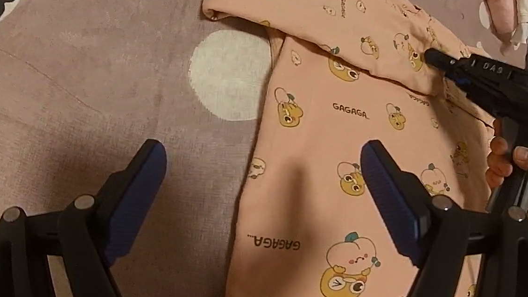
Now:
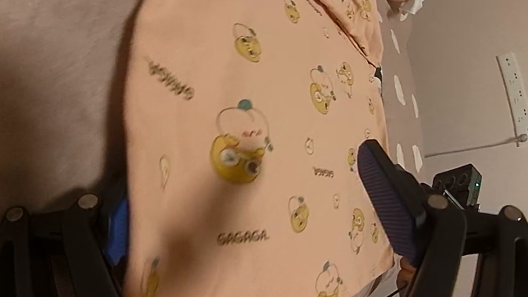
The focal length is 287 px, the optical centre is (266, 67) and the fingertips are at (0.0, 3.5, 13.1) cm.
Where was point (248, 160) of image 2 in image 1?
[353, 282]
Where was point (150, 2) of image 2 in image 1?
[249, 187]
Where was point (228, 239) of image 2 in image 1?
out of view
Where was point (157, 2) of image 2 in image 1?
[255, 185]
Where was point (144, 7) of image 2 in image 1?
[245, 192]
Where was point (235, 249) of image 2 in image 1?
out of view
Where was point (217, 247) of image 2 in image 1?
out of view
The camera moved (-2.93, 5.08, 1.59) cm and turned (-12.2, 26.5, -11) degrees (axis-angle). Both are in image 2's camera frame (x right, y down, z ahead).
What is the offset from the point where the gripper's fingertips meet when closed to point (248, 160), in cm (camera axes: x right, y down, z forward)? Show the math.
Same point in image 1: (353, 282)
Lens distortion: too large to triangulate
Depth ≈ 14.5 cm
Right of the camera ≈ -1.0 cm
Down from the camera ≈ 4.9 cm
Offset = (right, down, depth) − fingertips = (-1.0, 4.9, 14.5) − (0.0, 3.5, 13.1) = (-1.0, 1.4, 1.4) cm
Would the fingertips close on that exact spot? maybe
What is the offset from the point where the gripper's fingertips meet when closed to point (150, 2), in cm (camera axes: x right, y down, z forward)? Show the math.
Same point in image 1: (249, 187)
Lens distortion: too large to triangulate
Depth ≈ 11.5 cm
Right of the camera ≈ -5.0 cm
Down from the camera ≈ -2.8 cm
Offset = (right, down, depth) − fingertips = (-5.0, -2.8, 11.5) − (0.0, 3.5, 13.1) = (-5.0, -6.3, -1.6) cm
Would the fingertips close on that exact spot? no
